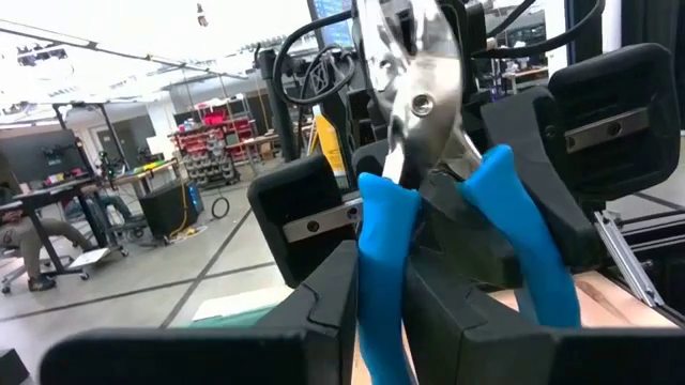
Let me know the depth of the point at (207, 129). (in m) A rough figure will do. Just the number.
=> 5.3
The point at (178, 81) or the point at (399, 119), which one's closer?
=> point at (399, 119)
Between the point at (89, 201) and the point at (227, 119), what's closest to the camera?
=> point at (89, 201)
Camera-to-point at (402, 64) range (m)? A rough figure will do. Just the number.
=> 0.1
